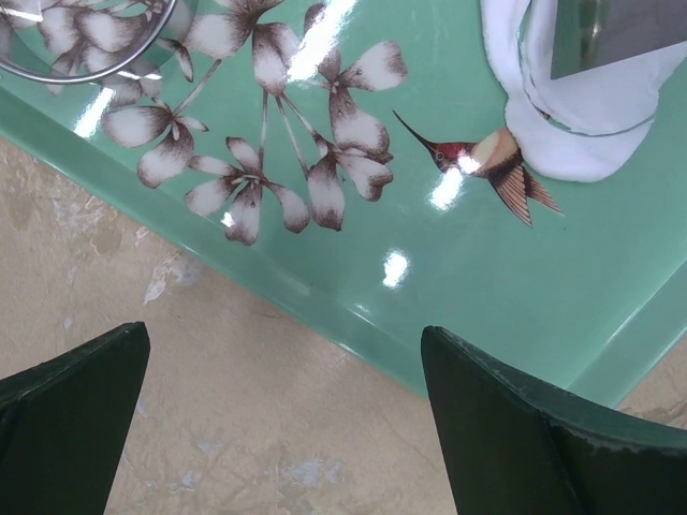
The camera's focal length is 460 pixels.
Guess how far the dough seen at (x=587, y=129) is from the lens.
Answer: 0.194m
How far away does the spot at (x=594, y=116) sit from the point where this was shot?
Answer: 0.193m
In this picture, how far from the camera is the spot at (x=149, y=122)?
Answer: 0.175m
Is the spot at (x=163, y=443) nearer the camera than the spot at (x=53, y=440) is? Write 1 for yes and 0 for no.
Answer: 0
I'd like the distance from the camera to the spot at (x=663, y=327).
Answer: 0.217m
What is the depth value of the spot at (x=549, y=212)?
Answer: 0.205m
